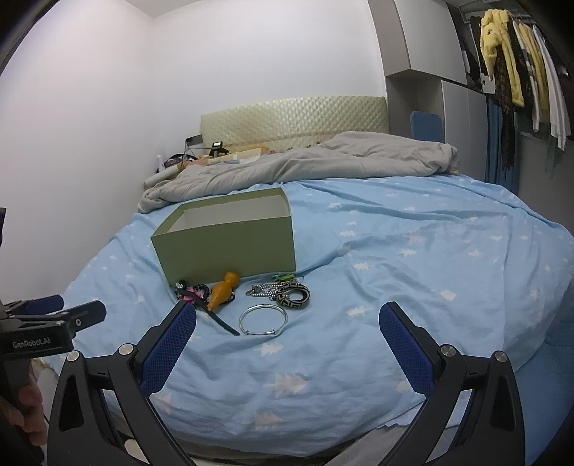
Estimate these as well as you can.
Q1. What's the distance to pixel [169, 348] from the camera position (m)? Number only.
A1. 0.08

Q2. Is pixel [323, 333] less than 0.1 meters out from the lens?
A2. No

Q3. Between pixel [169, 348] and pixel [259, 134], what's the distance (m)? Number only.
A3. 1.96

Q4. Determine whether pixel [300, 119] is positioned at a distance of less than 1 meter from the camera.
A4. No

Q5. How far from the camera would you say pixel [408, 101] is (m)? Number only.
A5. 1.60

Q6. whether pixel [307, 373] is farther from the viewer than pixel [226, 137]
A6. No

